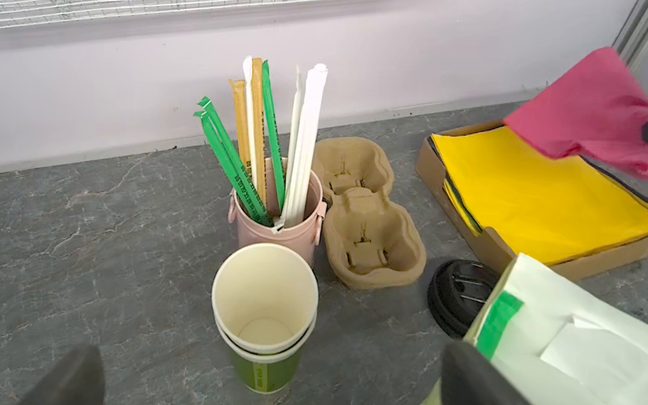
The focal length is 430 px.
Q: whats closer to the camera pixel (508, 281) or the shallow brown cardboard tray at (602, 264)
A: Pixel (508, 281)
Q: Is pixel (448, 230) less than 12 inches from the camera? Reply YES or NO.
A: NO
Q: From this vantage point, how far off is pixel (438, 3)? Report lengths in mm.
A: Approximately 645 millimeters
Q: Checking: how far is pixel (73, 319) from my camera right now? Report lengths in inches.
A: Approximately 18.1 inches
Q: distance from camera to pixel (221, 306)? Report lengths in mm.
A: Approximately 371 millimeters
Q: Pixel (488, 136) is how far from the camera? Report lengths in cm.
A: Approximately 63.1 centimeters
